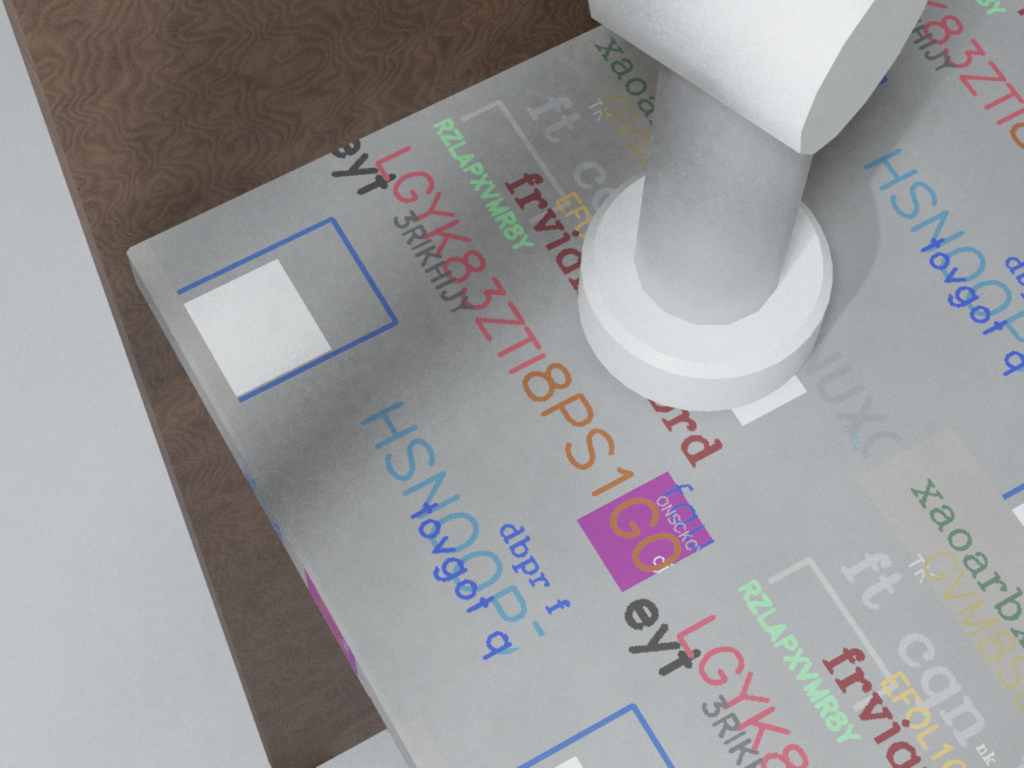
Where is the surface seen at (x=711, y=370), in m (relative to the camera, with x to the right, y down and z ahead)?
(0.070, -0.005, 0.725)

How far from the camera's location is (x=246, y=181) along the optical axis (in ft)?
2.58

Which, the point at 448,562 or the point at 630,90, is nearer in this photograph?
the point at 448,562

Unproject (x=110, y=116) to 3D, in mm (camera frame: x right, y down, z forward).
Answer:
(-138, -92, 707)

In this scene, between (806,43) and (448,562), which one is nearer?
(806,43)

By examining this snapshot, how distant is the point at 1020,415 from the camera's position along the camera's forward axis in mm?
755

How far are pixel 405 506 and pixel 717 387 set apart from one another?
4.71 inches

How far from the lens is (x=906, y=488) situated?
742 mm

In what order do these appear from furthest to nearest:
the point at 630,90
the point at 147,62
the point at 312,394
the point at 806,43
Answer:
the point at 630,90
the point at 312,394
the point at 147,62
the point at 806,43

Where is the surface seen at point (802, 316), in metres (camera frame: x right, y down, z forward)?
(0.104, -0.024, 0.733)

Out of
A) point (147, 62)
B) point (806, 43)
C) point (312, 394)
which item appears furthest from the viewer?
point (312, 394)

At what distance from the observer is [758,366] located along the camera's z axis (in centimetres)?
72.7

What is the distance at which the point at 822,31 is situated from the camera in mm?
554

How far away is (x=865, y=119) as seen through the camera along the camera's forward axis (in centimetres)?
81.1

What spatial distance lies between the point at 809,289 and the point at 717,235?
77 mm

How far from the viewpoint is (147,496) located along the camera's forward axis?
61.77 inches

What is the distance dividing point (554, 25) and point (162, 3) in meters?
0.19

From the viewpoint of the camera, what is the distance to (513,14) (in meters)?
0.79

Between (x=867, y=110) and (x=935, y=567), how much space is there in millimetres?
193

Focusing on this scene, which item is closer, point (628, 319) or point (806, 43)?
point (806, 43)

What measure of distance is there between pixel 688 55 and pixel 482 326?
0.686 feet

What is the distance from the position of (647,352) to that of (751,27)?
186mm

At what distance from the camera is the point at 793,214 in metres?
0.69
